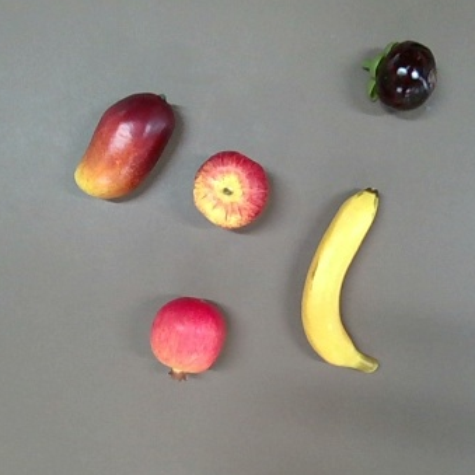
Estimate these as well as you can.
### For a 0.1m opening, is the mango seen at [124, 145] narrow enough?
Yes

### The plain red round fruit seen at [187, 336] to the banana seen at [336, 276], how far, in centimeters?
16.3cm

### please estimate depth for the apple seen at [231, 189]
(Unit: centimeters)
51.6cm

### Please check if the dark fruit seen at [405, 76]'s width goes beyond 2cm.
Yes

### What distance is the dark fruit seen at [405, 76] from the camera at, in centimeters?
50.0cm

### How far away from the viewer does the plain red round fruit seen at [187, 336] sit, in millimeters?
539mm

